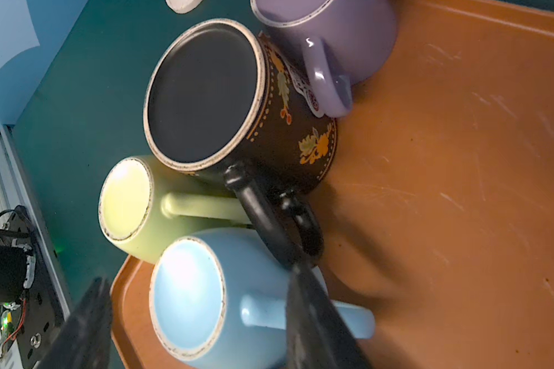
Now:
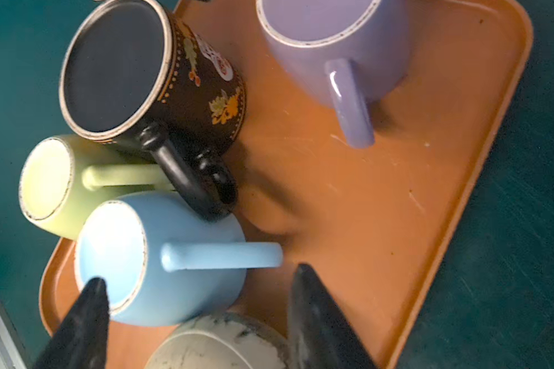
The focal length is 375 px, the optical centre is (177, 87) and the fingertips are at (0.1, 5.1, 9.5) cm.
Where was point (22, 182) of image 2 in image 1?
[102, 199]
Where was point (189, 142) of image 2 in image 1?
[271, 179]
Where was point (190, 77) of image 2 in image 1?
[281, 115]
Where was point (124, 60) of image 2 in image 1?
[211, 90]
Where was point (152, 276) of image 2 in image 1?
[230, 328]
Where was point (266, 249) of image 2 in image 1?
[355, 314]
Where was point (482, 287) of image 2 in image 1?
out of view
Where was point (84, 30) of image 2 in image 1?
[172, 53]
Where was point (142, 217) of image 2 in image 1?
[222, 261]
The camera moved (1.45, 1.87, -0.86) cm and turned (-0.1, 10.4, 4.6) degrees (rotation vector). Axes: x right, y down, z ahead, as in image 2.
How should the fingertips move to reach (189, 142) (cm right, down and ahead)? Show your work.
In image 1: (271, 179)
Lens distortion: small
Without the rotation = (271, 179) rotated by (0.1, -10.4, -4.6) degrees = (208, 171)
Disparity in y = 171 − 142 = 29 px
Pixels from centre = 171 − 87 = 84 px
Depth = (focal length × move down − pixels from centre × move ahead) ÷ disparity = (375 × 1.87 − 84 × (-0.86)) ÷ 29 = (701.25 − (-72.24)) ÷ 29 = 773.49 ÷ 29 = 26.7 cm
Right of the camera ≈ 0.8 cm
Down from the camera ≈ 3.7 cm
Offset = (right, down, depth) − fingertips = (0.8, 3.7, 26.7) − (0.1, 5.1, 9.5) = (0.7, -1.4, 17.2) cm
Would closing now pinch that exact spot? no
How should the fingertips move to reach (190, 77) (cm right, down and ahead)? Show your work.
In image 1: (281, 115)
Lens distortion: small, but non-square pixels can throw off triangulation
Depth ≈ 24.6 cm
Right of the camera = (x − centre x) × depth ÷ focal length = (190 − 177) × 24.6 ÷ 375 = 0.9 cm
Down from the camera = (y − centre y) × depth ÷ focal length = (77 − 87) × 24.6 ÷ 375 = -0.7 cm
Offset = (right, down, depth) − fingertips = (0.9, -0.7, 24.6) − (0.1, 5.1, 9.5) = (0.8, -5.8, 15.1) cm
Would closing now pinch that exact spot? no
